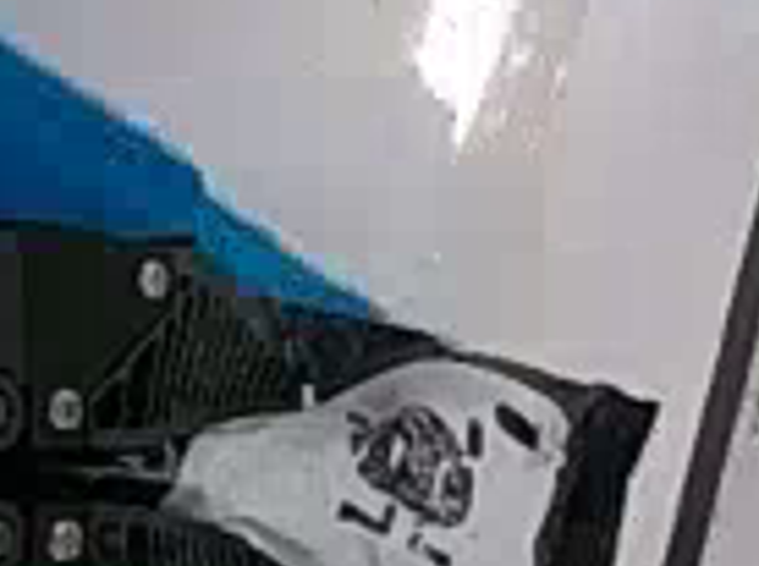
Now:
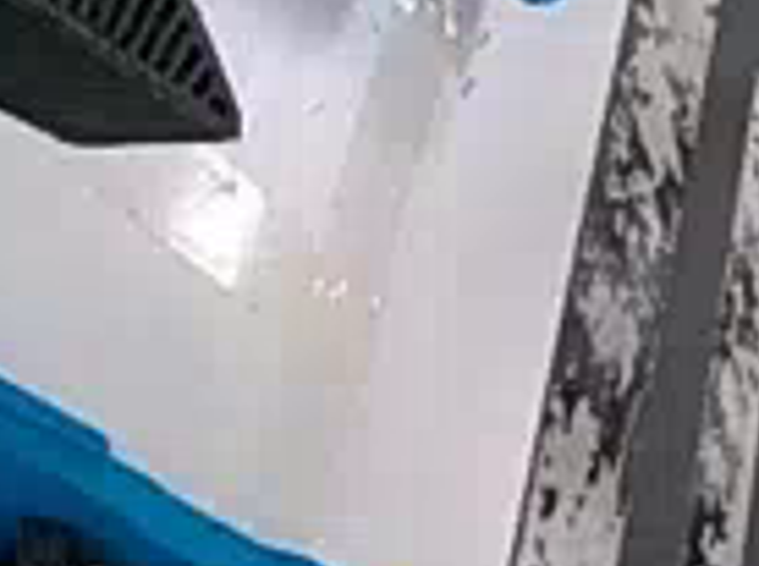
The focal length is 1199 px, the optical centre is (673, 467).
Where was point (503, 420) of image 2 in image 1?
[704, 228]
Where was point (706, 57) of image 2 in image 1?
out of view
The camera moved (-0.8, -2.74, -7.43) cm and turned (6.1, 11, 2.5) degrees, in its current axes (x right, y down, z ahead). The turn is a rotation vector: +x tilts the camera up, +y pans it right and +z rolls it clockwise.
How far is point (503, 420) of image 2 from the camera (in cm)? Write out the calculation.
Same point in image 1: (704, 228)
Lens distortion: small
Without the rotation = (704, 228) rotated by (-6.1, -11, -2.5) degrees = (465, 360)
Shift in y = 360 − 420 = -60 px
Pixels from centre = 360 − 467 = -107 px
Depth = (focal length × move down − pixels from centre × move ahead) / shift = (1199 × (-2.74) − (-107) × (-7.43)) / (-60) = (-3285.26 − 795.01) / (-60) = -4080.27 / (-60) = 68.0 cm
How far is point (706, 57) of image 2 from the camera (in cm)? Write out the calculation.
Same point in image 1: out of view, so can't triangulate
Estimated depth ≈ 308.4 cm
